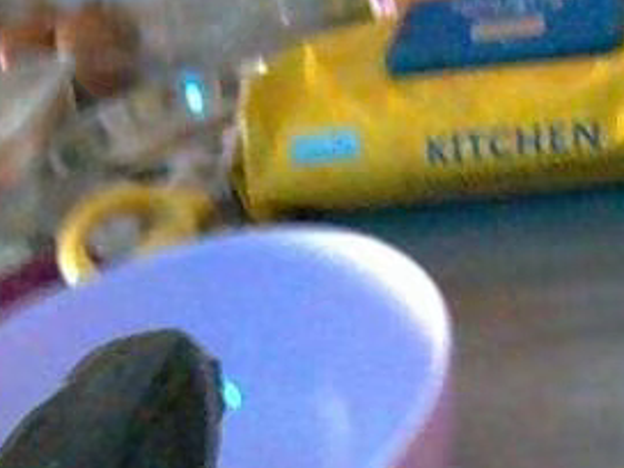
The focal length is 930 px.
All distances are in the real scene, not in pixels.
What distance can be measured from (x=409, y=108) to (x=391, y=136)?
0.039 ft

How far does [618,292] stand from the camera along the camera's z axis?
274mm

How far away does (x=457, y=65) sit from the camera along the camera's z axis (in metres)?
0.34

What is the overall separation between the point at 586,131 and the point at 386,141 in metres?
0.07

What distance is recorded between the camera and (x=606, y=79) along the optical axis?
306mm

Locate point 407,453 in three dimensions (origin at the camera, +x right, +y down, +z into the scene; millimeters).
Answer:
(17, 39, 161)

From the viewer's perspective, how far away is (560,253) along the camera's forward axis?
30.3 centimetres

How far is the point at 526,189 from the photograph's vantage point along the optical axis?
328 millimetres

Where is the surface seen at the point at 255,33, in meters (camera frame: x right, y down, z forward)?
(-0.035, -0.132, 0.651)

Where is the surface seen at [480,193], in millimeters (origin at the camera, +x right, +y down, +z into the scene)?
(61, -15, 337)

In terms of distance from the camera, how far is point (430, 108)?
331 millimetres

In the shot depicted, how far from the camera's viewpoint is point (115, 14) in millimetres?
671

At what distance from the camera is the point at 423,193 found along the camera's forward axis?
1.117 feet

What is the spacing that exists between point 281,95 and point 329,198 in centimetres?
4.5

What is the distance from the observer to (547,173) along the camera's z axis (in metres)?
0.31
